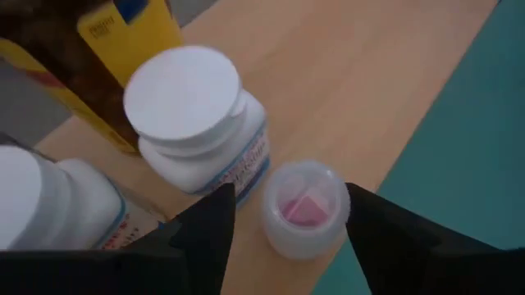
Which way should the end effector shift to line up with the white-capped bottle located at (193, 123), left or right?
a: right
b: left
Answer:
b
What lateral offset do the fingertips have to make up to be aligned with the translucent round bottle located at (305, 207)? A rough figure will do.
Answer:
right: 5 mm
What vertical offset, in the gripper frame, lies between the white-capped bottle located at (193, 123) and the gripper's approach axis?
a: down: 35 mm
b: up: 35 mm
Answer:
b
